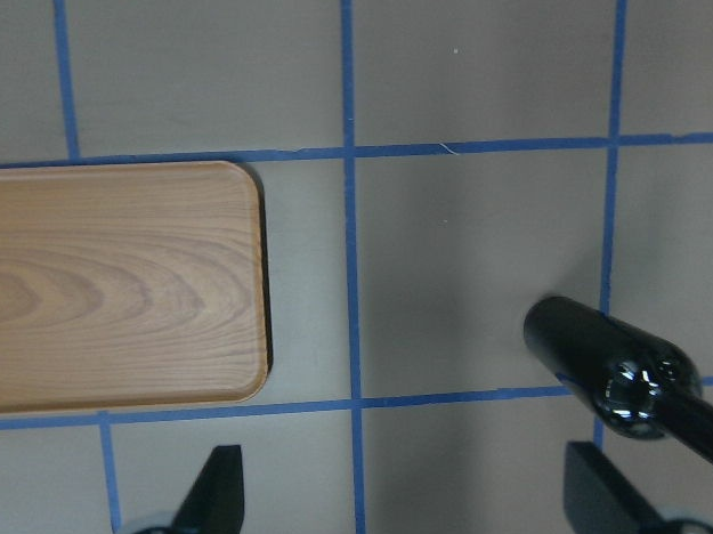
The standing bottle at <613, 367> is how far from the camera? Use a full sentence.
The standing bottle at <613, 367> sits 0.358 m from the camera.
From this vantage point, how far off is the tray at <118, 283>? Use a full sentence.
The tray at <118, 283> sits 0.486 m from the camera.
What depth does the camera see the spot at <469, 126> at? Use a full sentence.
The camera is separated from the spot at <469, 126> by 0.474 m.
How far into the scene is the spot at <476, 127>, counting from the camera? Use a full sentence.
The camera sees the spot at <476, 127> at a depth of 0.474 m.
